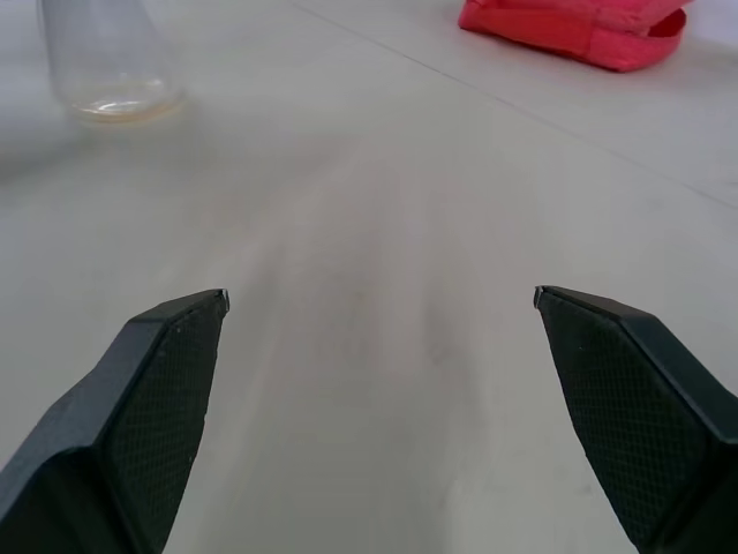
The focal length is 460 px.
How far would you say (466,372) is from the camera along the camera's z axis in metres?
0.18

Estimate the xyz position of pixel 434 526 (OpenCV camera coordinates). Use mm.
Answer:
(22, 77, 141)

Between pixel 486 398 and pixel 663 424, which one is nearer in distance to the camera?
pixel 663 424

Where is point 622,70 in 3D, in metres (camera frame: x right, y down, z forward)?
(0.275, -0.219, 0.477)

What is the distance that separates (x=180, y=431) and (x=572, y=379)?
2.81 inches

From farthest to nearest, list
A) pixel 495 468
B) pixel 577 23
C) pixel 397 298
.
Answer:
pixel 577 23 > pixel 397 298 > pixel 495 468

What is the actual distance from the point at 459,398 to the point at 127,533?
0.14 meters

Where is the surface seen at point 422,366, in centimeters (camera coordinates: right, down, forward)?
(2.5, 3.6, 18.8)

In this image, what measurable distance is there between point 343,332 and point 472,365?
0.06m

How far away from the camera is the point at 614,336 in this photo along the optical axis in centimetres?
7.3

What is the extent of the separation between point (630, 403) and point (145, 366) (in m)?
0.07

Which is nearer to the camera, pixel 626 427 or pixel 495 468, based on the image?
pixel 626 427

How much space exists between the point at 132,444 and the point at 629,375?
72mm

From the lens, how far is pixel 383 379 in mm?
183

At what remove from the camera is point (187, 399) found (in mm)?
77

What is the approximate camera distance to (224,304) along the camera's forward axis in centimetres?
10.4

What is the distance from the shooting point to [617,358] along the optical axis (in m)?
0.07

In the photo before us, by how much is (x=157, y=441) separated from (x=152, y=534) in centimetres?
1.3

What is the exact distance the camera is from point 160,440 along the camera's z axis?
0.220 ft

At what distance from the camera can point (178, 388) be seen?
0.07 meters

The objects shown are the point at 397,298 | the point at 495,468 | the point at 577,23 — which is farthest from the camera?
the point at 577,23

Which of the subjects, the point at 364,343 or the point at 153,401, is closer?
the point at 153,401

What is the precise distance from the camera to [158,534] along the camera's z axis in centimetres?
6.6
